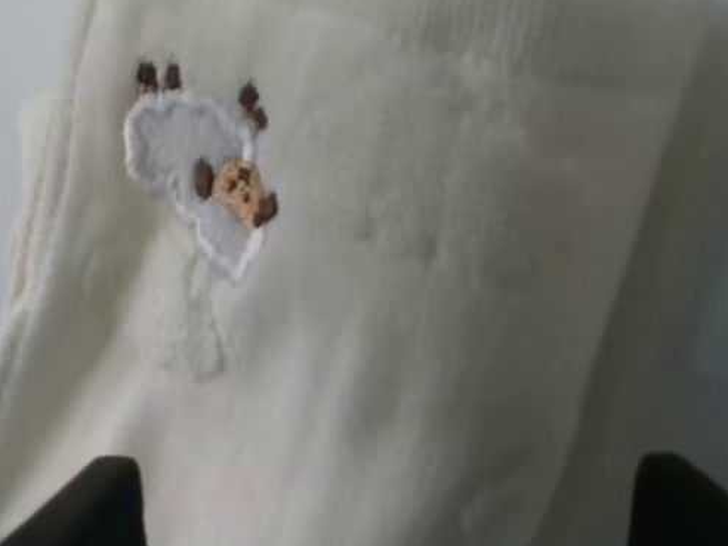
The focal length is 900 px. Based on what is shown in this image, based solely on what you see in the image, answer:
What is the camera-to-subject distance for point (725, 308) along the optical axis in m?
0.124

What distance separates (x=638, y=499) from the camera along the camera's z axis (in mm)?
116

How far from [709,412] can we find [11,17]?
0.232 meters

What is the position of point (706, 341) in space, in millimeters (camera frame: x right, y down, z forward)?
(48, 9, 127)

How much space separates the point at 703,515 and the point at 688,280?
1.52 inches

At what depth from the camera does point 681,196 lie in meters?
0.126

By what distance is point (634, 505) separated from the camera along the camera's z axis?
117 millimetres

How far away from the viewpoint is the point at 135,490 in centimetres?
11.5

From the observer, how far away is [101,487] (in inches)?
4.17

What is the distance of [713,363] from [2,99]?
0.236 metres

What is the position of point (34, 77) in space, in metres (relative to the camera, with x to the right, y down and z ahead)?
(-0.097, -0.058, 0.267)

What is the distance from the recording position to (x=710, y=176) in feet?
0.401

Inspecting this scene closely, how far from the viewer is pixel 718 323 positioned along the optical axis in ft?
0.410

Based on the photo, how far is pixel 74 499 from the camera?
0.338 ft

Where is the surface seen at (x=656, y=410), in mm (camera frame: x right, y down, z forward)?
(43, 20, 134)
